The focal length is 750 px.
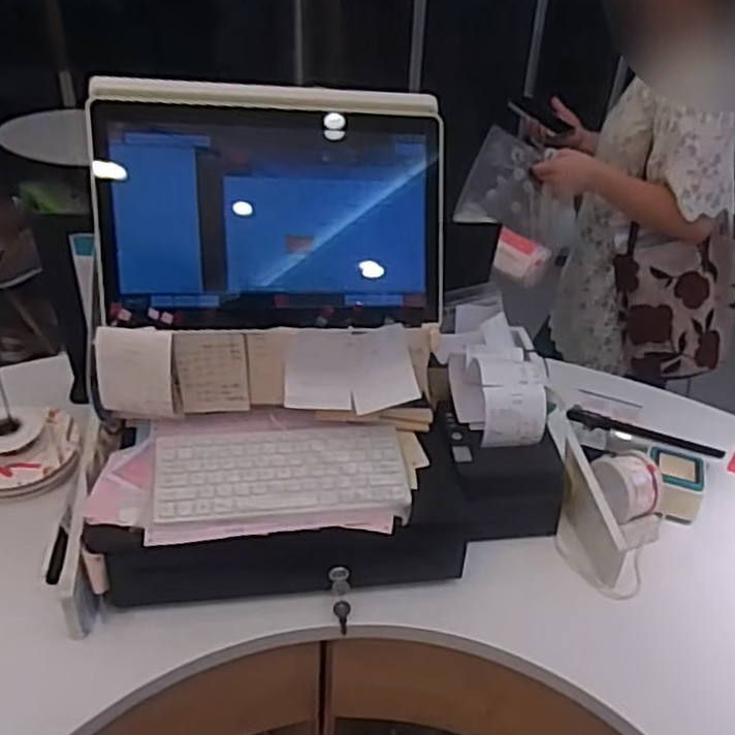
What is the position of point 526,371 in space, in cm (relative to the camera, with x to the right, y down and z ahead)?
(21.1, 0.6, 97.3)

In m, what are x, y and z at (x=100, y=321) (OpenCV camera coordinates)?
(-0.299, -0.049, 0.882)

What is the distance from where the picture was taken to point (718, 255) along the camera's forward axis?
1459 mm

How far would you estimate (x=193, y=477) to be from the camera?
0.873m

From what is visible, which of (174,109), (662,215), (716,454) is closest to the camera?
(174,109)

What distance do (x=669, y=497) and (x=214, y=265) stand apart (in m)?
0.699

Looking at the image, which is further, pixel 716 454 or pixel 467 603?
pixel 716 454

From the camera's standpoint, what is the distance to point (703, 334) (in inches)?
59.31

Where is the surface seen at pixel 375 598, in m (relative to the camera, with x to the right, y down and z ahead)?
(0.011, 0.280, 0.886)

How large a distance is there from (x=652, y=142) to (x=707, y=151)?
10.0 cm

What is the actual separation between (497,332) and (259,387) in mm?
358

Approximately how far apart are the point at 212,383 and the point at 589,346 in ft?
3.483

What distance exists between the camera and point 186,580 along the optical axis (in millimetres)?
858

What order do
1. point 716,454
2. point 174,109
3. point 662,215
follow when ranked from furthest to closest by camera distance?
1. point 662,215
2. point 716,454
3. point 174,109

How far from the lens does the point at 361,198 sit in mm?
888

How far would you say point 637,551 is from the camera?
967 millimetres

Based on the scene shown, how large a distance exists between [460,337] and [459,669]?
0.462m

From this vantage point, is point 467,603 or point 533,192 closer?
point 467,603

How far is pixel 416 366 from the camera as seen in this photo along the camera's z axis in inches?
36.44

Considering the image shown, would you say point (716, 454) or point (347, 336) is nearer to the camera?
point (347, 336)

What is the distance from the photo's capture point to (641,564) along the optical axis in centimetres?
95.8

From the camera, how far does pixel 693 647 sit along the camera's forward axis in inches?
33.35

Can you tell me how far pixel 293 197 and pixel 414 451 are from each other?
0.341 meters
